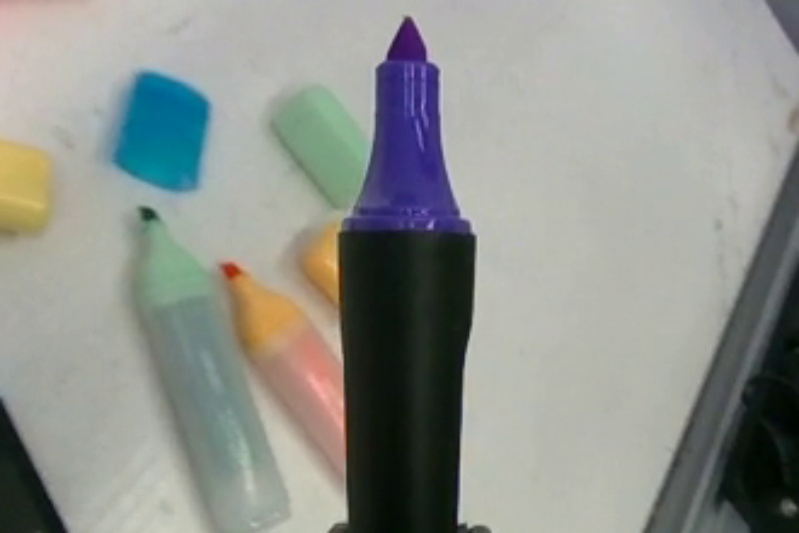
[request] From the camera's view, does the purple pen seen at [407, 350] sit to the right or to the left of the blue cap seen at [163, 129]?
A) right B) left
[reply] A
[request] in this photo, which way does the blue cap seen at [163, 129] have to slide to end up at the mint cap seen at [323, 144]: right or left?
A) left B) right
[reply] B
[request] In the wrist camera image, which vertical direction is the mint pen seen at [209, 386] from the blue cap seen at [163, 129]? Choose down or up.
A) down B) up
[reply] A
